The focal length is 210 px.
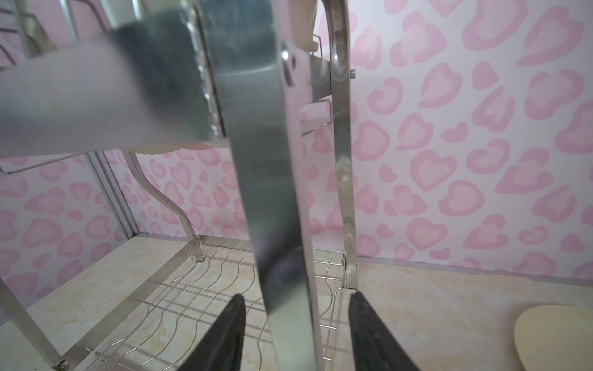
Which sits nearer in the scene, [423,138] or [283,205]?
[283,205]

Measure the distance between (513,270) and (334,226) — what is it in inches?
13.85

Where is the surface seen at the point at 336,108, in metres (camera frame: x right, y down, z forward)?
(0.046, -0.080, 0.230)

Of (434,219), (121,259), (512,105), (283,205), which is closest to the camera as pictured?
(283,205)

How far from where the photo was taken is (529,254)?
38.6 cm

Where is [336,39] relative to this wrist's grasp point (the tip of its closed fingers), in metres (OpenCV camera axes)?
(0.041, -0.183, 0.105)

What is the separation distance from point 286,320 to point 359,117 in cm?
37.8

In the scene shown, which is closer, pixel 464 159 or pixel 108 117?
pixel 108 117

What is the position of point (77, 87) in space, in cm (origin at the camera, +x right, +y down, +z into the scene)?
(-6.9, -3.0, 6.6)

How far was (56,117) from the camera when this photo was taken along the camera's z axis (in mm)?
74

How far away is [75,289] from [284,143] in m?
0.740

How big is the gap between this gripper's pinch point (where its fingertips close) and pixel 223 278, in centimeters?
43.4

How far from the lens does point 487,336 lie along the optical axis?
30.2 cm

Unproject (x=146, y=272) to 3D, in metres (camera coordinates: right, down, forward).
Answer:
(-0.377, 0.204, 0.529)

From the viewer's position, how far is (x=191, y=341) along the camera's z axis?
1.159 feet

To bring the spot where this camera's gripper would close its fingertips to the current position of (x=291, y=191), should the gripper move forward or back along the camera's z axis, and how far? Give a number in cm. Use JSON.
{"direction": "back", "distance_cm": 3.6}

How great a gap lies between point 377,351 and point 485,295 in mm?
446

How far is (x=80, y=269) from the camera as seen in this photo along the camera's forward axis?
0.623 metres

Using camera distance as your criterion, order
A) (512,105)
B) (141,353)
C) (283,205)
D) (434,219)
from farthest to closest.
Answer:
(434,219) → (141,353) → (512,105) → (283,205)

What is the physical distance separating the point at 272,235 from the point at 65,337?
599mm

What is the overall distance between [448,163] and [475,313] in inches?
9.23

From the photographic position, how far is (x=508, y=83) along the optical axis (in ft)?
1.020

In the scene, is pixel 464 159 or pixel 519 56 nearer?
pixel 519 56

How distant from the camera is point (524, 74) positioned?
302 millimetres

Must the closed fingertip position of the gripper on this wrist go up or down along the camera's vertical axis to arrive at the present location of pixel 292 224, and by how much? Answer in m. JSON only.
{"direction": "up", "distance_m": 0.040}

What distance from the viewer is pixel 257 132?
0.054 m

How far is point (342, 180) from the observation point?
0.872 ft
